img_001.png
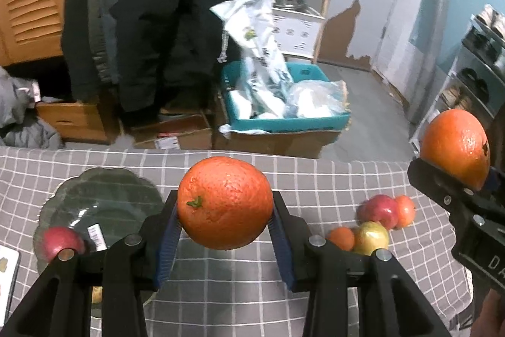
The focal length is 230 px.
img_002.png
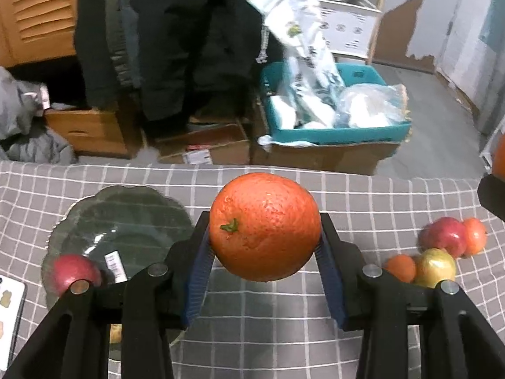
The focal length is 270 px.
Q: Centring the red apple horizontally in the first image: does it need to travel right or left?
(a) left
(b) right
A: a
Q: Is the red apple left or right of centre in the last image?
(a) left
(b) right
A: b
